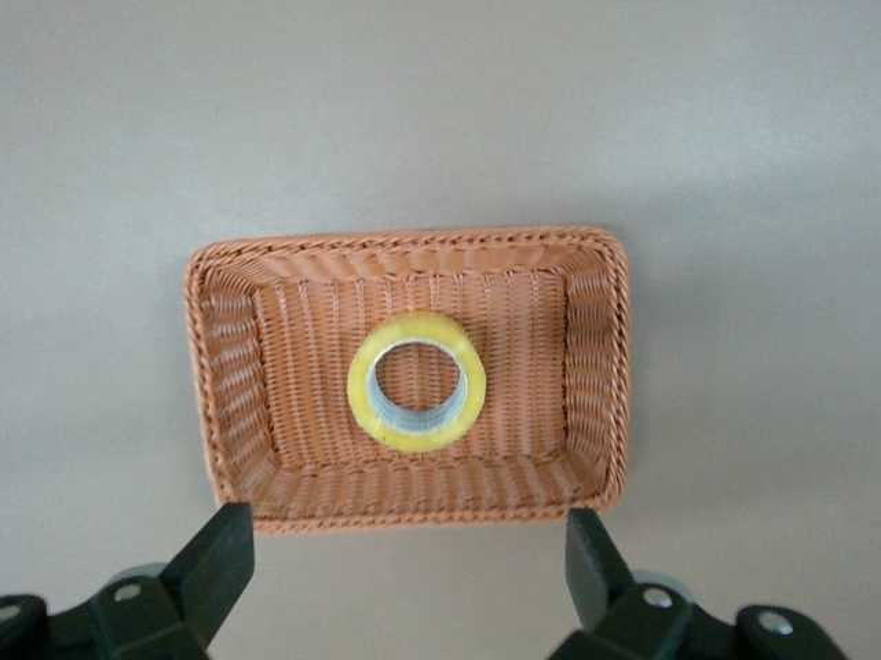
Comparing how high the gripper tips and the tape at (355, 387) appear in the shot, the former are lower.
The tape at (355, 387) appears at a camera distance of 17.0 inches.
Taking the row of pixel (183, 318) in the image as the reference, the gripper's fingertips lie below it.
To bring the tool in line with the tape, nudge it left.
